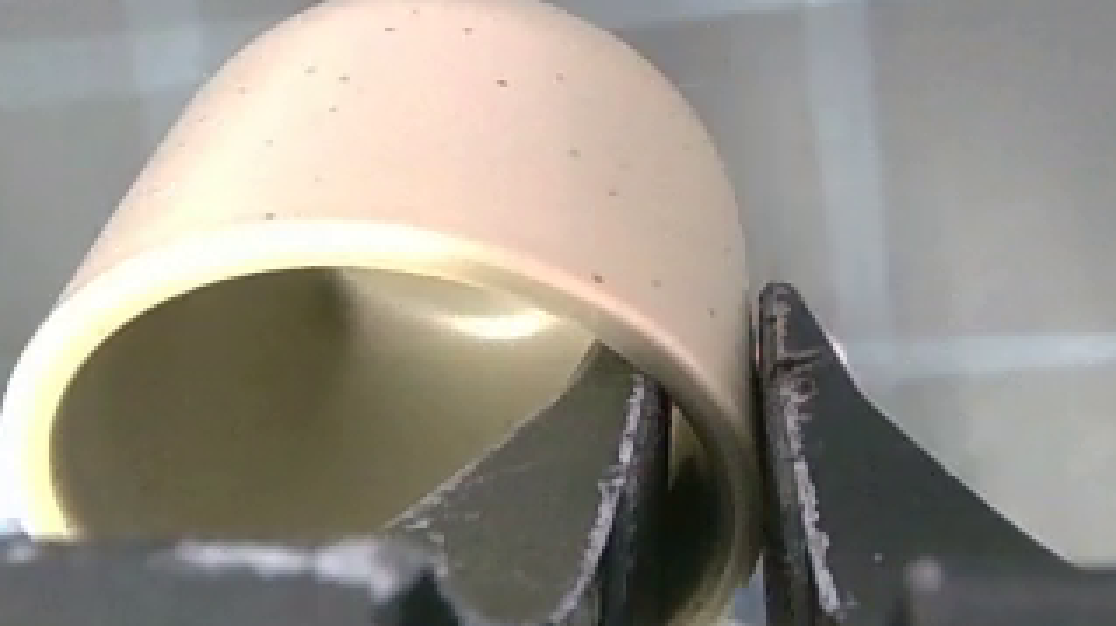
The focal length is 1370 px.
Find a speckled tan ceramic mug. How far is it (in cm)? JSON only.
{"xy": [435, 190], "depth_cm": 10.6}
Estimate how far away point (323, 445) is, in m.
0.157
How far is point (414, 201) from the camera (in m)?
0.104
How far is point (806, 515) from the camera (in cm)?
8.4
